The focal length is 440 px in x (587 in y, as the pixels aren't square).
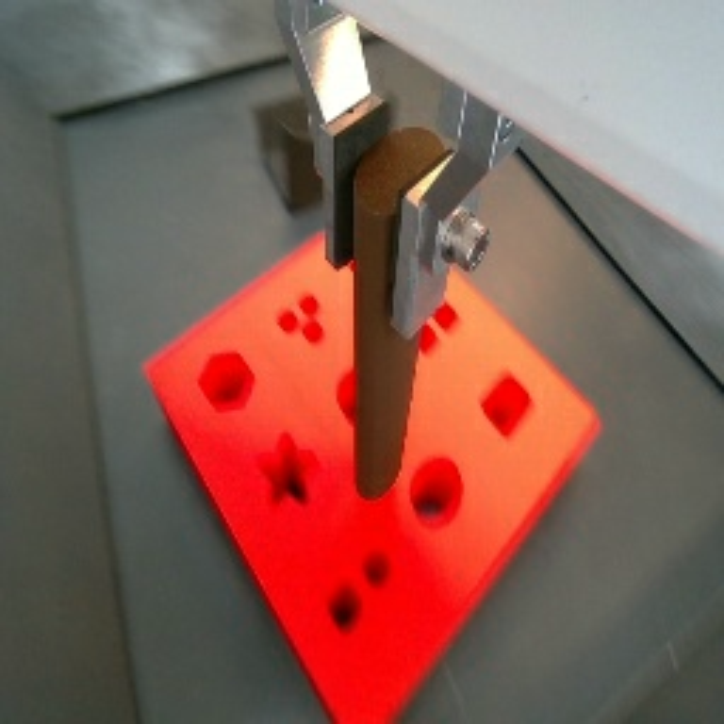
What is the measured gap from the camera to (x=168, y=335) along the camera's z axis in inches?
15.17

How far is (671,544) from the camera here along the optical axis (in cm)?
32.1

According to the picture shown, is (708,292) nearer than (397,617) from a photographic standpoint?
No

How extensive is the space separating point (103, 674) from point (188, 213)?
0.326 m

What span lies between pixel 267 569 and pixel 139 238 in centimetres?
30.7

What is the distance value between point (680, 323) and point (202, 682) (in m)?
0.456

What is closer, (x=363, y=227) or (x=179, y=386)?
(x=363, y=227)

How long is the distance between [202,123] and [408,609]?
481mm

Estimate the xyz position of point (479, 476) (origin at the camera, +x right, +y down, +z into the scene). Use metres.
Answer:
(0.081, 0.054, 0.285)

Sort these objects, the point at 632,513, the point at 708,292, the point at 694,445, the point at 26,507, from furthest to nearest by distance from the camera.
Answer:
the point at 708,292, the point at 694,445, the point at 632,513, the point at 26,507

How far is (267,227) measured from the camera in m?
0.454

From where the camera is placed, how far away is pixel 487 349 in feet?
1.088

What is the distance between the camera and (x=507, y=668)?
0.280m

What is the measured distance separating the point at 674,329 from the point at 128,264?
1.705 feet

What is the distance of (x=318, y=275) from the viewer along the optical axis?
35.8 cm

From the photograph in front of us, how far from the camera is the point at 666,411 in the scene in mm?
374

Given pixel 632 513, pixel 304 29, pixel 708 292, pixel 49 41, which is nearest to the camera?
pixel 304 29

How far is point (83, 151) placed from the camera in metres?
0.496

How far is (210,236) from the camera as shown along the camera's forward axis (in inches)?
17.47

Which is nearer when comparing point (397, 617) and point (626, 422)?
point (397, 617)

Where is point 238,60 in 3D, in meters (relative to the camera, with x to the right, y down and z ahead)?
(-0.150, -0.300, 0.577)

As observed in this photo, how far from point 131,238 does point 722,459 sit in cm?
54.8

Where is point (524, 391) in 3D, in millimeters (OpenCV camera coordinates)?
(124, 14, 320)
